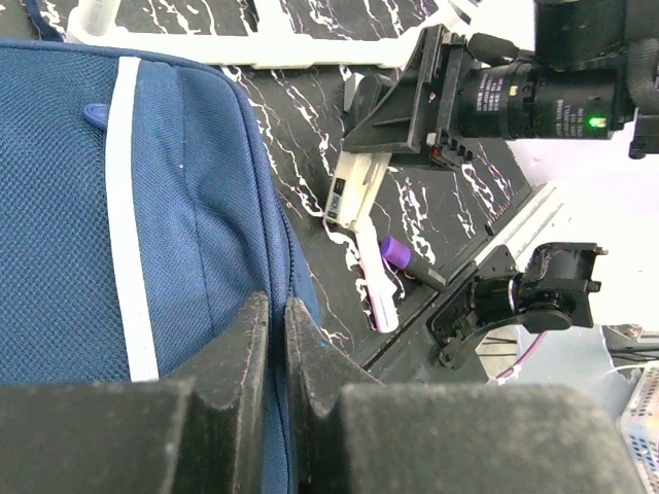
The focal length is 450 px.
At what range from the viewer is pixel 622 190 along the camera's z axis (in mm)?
700

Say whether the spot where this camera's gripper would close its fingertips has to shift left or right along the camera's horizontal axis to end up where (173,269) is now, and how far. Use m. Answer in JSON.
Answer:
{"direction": "left", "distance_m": 0.034}

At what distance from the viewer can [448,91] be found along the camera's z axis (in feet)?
1.192

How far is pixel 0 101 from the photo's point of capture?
142mm

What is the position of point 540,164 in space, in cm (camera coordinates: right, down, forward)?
(33.8, -13.4, 75.5)

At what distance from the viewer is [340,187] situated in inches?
17.41

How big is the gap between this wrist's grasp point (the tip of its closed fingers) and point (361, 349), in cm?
33.8

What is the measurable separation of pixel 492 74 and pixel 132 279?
0.321 m

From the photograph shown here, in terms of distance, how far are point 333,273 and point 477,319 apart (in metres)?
0.214

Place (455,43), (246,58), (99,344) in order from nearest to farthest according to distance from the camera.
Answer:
(99,344) → (455,43) → (246,58)

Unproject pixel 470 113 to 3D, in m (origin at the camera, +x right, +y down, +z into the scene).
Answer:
(0.110, -0.106, 0.366)

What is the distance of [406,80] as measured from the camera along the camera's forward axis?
0.380 meters

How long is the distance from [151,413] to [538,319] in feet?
1.701

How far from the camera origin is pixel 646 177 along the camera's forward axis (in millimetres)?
672

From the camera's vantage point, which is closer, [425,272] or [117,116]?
[117,116]

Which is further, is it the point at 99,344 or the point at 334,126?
the point at 334,126

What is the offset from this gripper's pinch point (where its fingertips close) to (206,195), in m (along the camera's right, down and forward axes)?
(-0.025, -0.037, 0.005)

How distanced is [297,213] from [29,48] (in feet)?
1.025

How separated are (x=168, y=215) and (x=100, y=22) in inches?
9.62

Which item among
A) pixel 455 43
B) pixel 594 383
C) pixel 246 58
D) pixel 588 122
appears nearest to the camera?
pixel 588 122

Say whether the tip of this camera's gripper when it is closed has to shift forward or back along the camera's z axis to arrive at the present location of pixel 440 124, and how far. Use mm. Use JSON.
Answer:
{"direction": "forward", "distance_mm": 217}

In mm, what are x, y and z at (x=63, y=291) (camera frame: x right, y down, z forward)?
(-88, 15, 139)

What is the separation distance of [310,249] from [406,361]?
0.172m

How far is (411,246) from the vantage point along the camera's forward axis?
54.5 centimetres

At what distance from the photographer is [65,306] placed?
13.8 cm

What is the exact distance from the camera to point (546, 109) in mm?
334
